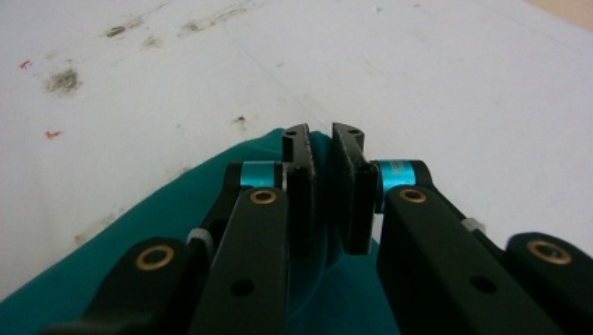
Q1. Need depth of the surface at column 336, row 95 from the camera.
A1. About 20.7 cm

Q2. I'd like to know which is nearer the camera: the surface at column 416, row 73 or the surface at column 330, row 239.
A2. The surface at column 330, row 239

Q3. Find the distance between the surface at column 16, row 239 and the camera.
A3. About 17.5 cm

